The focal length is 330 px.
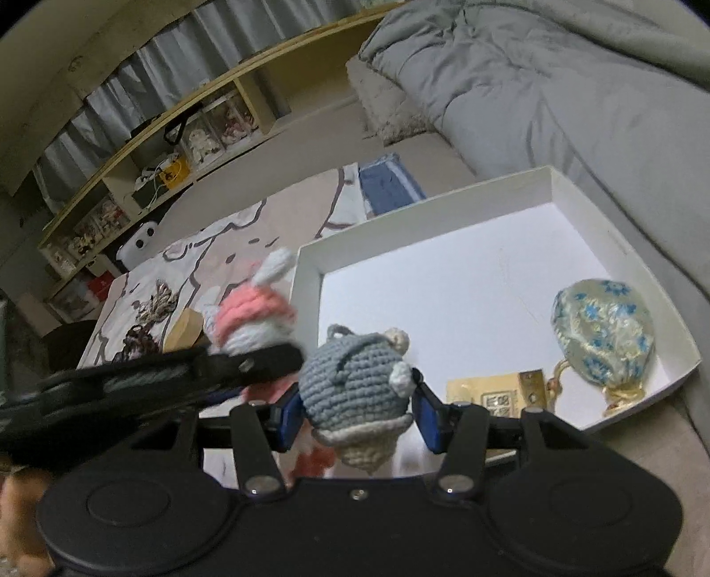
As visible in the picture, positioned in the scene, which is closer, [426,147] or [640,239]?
[640,239]

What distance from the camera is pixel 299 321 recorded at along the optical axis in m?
0.330

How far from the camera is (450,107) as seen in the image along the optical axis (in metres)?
0.494

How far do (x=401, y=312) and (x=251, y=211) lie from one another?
46.2cm

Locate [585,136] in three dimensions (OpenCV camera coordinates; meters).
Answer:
(0.238, -0.184, 0.259)

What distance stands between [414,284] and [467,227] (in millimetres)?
100

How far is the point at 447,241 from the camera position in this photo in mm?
363

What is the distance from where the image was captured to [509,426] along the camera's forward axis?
83mm

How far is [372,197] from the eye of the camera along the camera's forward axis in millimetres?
494

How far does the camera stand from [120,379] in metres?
0.101

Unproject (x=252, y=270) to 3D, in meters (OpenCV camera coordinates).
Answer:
(-0.173, -0.059, 0.497)

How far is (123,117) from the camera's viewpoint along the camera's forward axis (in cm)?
106.7

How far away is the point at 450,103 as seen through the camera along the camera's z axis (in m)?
0.493

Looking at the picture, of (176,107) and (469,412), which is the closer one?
(469,412)

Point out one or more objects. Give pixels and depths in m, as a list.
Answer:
- brocade pouch (601, 333): 0.196 m
- grey crochet toy (355, 386): 0.112 m

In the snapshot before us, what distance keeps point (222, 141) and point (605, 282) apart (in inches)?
51.56

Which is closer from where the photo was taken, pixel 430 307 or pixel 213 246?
pixel 430 307

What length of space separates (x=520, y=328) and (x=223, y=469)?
12.27 inches
